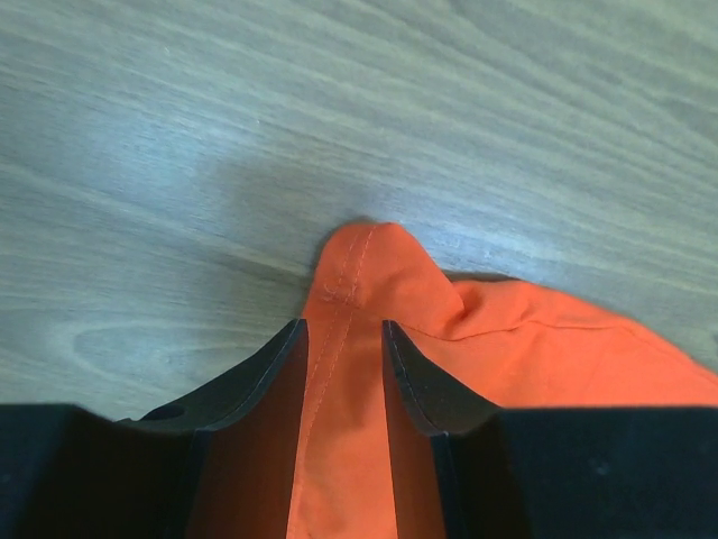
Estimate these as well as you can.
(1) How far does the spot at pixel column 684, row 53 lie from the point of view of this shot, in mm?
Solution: Its depth is about 196mm.
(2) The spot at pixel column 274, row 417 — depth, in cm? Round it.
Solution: The spot at pixel column 274, row 417 sits about 9cm away.
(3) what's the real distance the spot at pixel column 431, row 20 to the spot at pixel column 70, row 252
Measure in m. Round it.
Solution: ~0.16m
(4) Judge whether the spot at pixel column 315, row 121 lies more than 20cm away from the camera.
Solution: No
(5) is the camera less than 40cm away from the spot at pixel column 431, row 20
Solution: Yes
